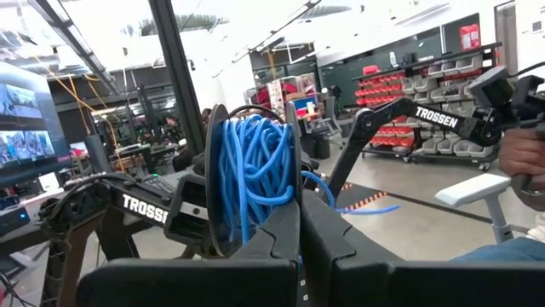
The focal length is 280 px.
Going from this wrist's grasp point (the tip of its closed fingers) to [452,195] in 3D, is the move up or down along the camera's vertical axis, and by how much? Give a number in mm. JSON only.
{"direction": "down", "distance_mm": 116}

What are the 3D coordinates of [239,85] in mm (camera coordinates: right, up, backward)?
(-699, 1403, -5498)

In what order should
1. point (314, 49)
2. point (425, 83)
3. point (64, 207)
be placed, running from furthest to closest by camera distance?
point (314, 49) > point (425, 83) > point (64, 207)

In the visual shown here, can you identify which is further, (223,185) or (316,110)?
(316,110)

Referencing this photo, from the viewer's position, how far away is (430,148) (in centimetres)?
328.7

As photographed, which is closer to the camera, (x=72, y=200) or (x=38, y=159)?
(x=72, y=200)

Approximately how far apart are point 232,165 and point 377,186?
3215mm

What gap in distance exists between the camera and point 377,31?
17.334 feet

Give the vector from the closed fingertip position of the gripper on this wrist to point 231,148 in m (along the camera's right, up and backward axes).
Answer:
(-0.030, 0.022, -0.014)

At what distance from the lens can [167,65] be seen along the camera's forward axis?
1.840 ft

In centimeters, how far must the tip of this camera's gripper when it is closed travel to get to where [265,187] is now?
1.8

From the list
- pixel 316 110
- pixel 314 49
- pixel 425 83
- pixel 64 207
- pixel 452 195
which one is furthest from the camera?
pixel 314 49

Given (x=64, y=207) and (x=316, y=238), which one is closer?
(x=316, y=238)

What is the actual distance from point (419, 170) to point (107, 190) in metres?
3.48

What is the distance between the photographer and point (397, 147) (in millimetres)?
3708

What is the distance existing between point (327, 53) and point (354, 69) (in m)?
0.69

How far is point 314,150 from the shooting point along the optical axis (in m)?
4.67

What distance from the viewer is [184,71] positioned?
0.57 metres

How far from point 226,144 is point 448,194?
41.13 inches

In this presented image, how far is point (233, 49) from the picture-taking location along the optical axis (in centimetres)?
530.3

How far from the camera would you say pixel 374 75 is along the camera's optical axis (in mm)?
3669

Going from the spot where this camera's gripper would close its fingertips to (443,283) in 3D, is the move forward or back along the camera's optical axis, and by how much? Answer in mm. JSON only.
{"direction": "back", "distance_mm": 75}

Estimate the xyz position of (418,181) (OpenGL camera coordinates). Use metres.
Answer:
(1.553, -0.269, -2.969)

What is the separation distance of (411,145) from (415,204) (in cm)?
125.3

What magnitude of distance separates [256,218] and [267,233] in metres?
0.05

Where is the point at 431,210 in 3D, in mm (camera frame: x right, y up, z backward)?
(1339, -461, -2346)

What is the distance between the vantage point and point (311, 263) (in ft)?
0.26
